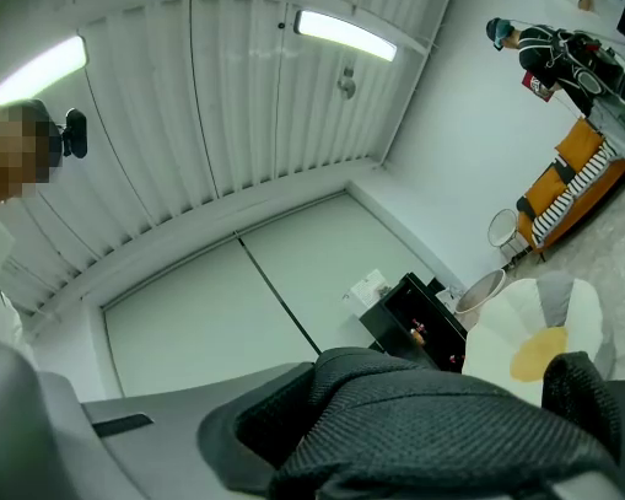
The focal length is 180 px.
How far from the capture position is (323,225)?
2.342 meters

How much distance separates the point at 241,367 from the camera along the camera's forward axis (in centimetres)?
126.9

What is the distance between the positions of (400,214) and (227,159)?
220.7cm

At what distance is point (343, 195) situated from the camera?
278.7 centimetres

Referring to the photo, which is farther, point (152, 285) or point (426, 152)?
point (426, 152)

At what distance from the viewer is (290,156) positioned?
2183mm

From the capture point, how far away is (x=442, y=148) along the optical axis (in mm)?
2272

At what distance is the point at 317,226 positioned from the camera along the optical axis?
2.310m

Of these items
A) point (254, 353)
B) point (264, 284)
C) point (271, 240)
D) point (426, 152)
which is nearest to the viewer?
point (254, 353)

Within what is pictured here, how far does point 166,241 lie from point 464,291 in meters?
3.267

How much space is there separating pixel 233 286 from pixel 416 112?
3.495 m

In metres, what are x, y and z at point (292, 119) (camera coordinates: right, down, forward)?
(-0.218, -1.404, 1.811)

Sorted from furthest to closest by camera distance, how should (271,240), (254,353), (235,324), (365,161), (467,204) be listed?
(365,161)
(467,204)
(271,240)
(235,324)
(254,353)

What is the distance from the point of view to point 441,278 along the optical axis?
203.9 cm

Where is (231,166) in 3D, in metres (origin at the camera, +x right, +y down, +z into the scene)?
(-0.829, -0.867, 1.778)

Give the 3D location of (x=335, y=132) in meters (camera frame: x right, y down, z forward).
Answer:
(0.297, -1.588, 2.296)

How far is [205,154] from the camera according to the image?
152.6cm

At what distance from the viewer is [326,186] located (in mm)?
2554

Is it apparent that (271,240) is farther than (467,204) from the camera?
No

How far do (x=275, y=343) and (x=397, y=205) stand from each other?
92.92 inches

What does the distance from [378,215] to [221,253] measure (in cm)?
208.7

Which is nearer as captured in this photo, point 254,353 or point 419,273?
point 254,353

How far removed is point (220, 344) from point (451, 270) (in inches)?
101.79
